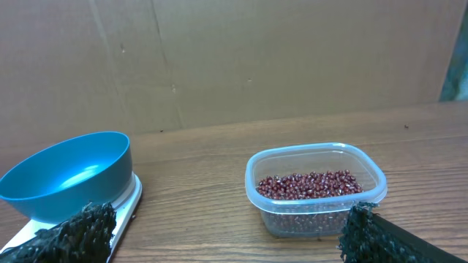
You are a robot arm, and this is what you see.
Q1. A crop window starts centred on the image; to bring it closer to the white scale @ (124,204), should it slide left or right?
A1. left

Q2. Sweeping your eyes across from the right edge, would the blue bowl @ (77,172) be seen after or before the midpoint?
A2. after

